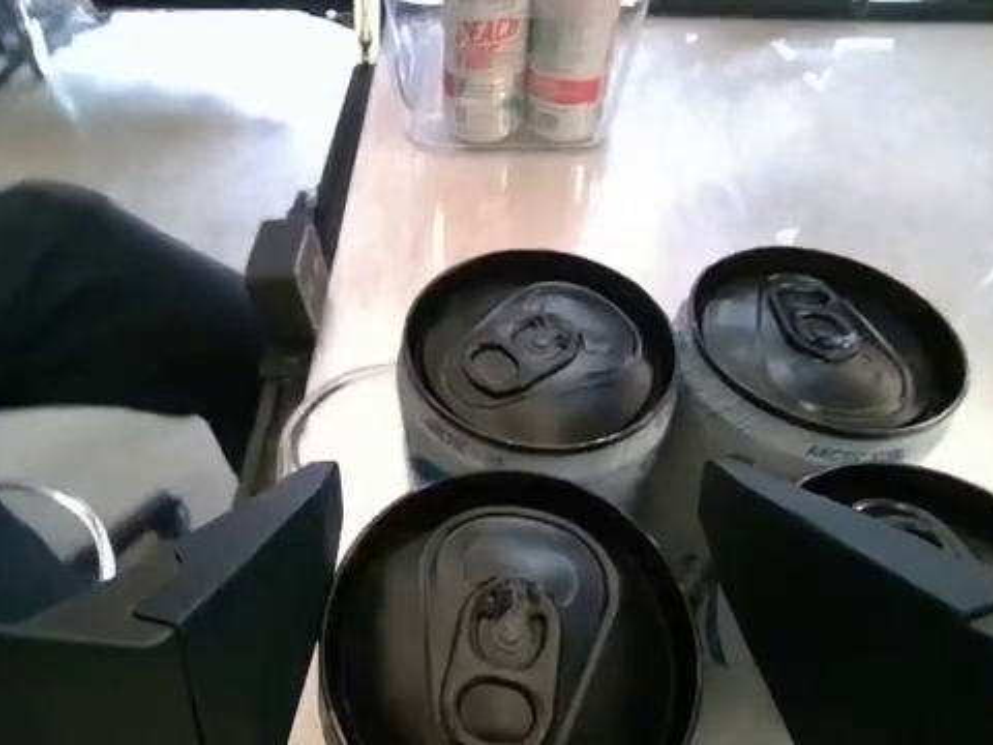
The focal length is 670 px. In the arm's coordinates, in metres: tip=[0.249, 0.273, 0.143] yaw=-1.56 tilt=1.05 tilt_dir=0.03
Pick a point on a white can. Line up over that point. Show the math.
White can: at (489, 40)
Spot straight below the gripper: (509, 713)
Gap right in the image ≈ -0.002 m
Gap up in the image ≈ 0.375 m
Image right, in the arm's axes = (cos(yaw), sin(yaw)) = (cos(-1.56), sin(-1.56)) = (0.011, -1.000)
Image up, in the arm's axes = (-sin(yaw), cos(yaw)) = (1.000, 0.011)
Move = gap right * image right + gap up * image up = -0.002 * (0.011, -1.000) + 0.375 * (1.000, 0.011) = (0.375, 0.006) m
Target = tip + move = (0.249, 0.273) + (0.375, 0.006) = (0.624, 0.279) m
Length of the move = sqrt(0.375^2 + 0.006^2) = 0.375 m
Already lined up (within 0.02 m)? 0.375 >= 0.02, so no
